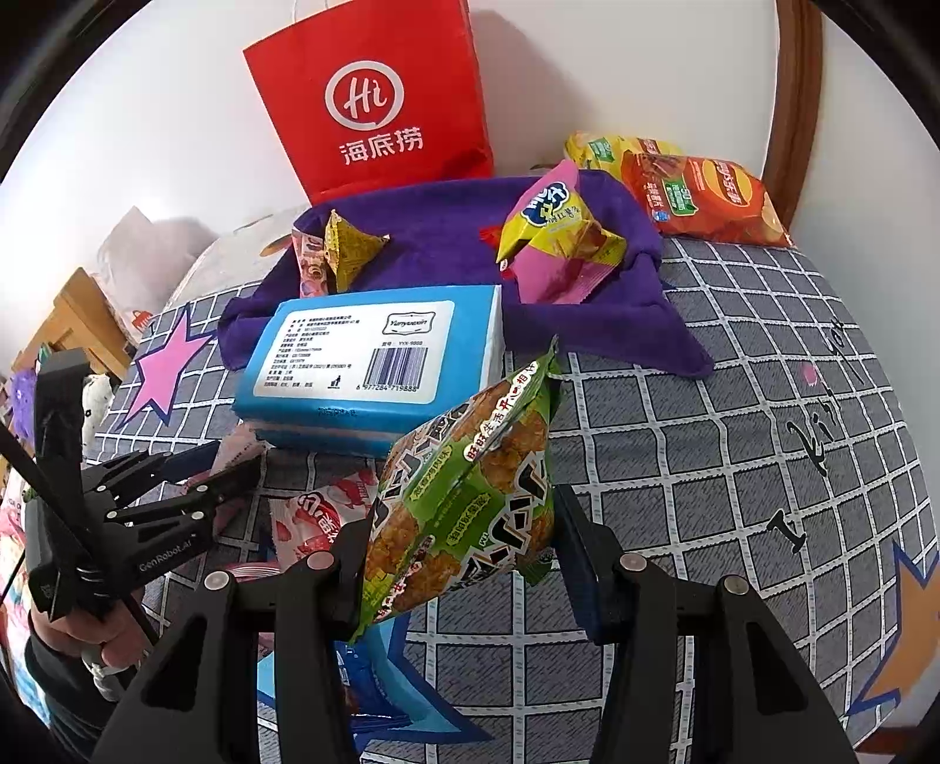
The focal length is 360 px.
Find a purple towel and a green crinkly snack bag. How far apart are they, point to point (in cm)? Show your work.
Purple towel: at (446, 235), depth: about 32.6 cm
Green crinkly snack bag: at (470, 488), depth: about 7.5 cm
Gap across the image: about 18.1 cm
Depth gap = 32.6 - 7.5 = 25.1 cm
Straight-line distance = sqrt(gap across the image^2 + depth gap^2) = sqrt(18.1^2 + 25.1^2) = 30.9 cm
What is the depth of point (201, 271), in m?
0.422
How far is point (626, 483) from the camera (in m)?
0.183
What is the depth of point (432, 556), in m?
0.073
